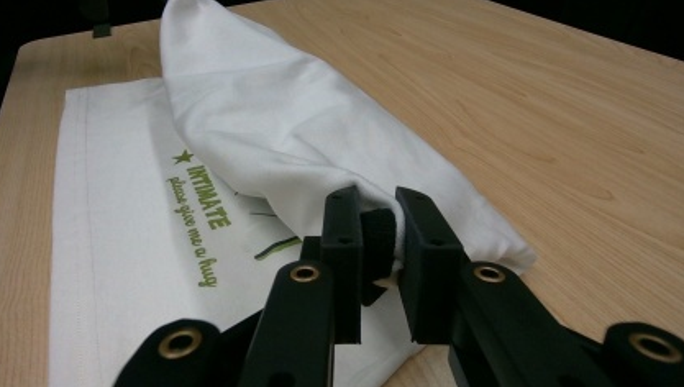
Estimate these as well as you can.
Q1. 70 millimeters — is pixel <207, 128> closer than that to the camera?
A1. No

Q2. camera to the cloth at <266, 120> distance pls
A2. 176 millimeters

Q3. Of pixel <528, 153> and pixel <196, 117>, which is a longer way from the camera?
A3. Pixel <528, 153>

Q4. Find which of pixel <273, 228> and pixel <118, 348> lies farther from the camera.
A4. Pixel <273, 228>

Q5. How far is pixel <522, 273> from where the picture was taken?
A5. 177 millimeters

Q6. At what distance from the camera does pixel <483, 368> appear?
A6. 65 millimeters

